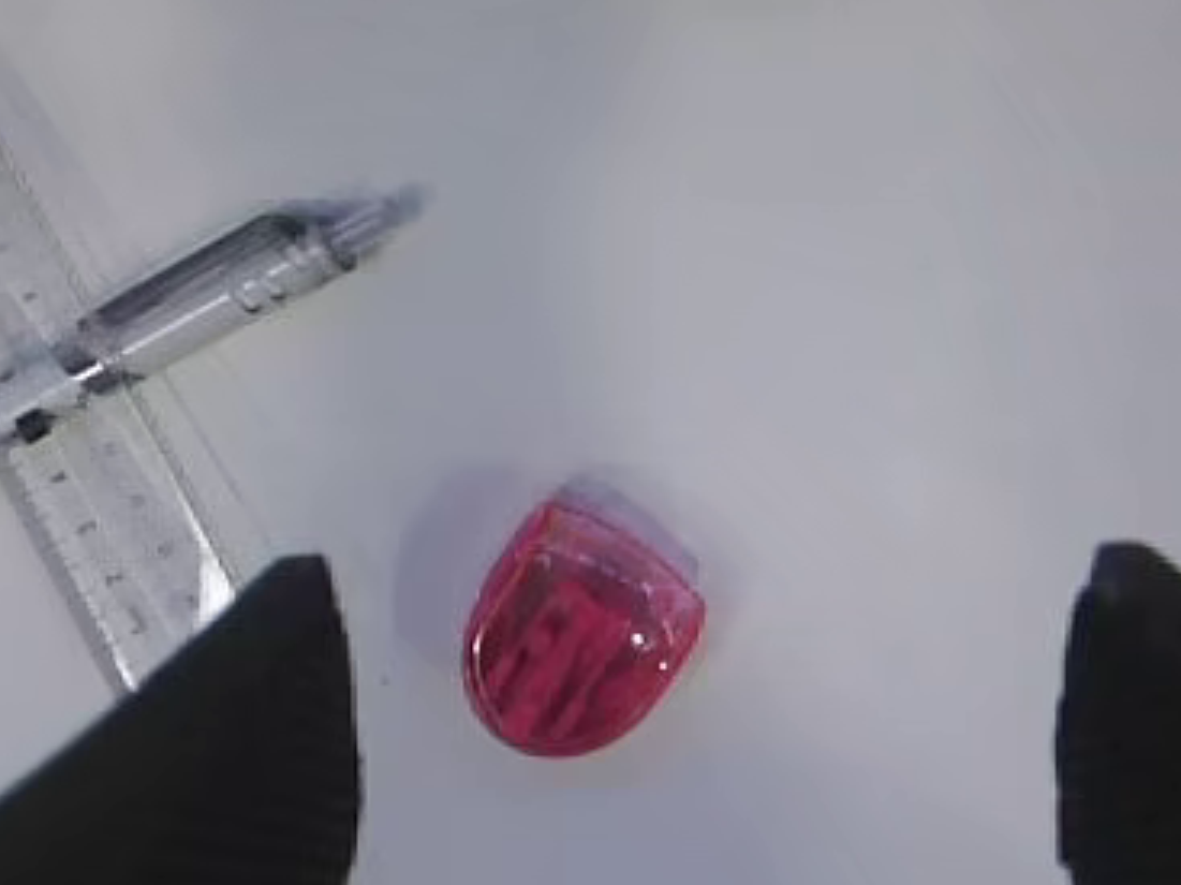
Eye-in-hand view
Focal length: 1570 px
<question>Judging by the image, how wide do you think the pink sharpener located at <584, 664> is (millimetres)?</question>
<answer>38</answer>
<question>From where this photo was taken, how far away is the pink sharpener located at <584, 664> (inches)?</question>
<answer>11.0</answer>
